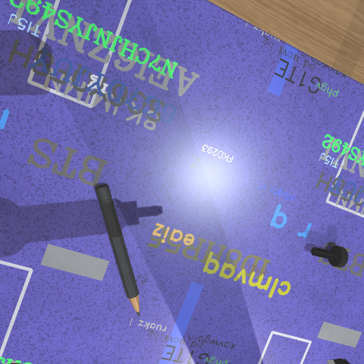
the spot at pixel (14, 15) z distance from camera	0.222 meters
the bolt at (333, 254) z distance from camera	0.279 meters
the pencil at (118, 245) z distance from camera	0.248 meters
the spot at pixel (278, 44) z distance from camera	0.256 meters
